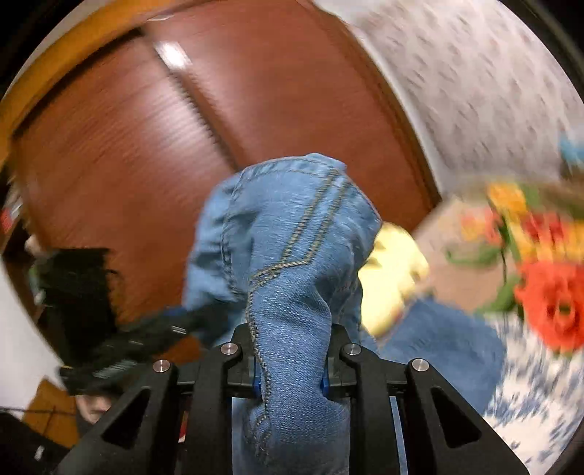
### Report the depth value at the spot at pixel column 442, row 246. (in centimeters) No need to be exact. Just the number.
68

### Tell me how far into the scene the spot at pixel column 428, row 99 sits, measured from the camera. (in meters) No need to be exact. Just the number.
1.19

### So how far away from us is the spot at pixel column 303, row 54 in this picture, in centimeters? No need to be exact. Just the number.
61

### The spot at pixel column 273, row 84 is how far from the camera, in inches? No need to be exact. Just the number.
23

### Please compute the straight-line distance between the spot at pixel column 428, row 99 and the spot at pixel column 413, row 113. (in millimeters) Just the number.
202

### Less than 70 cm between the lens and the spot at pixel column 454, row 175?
nope

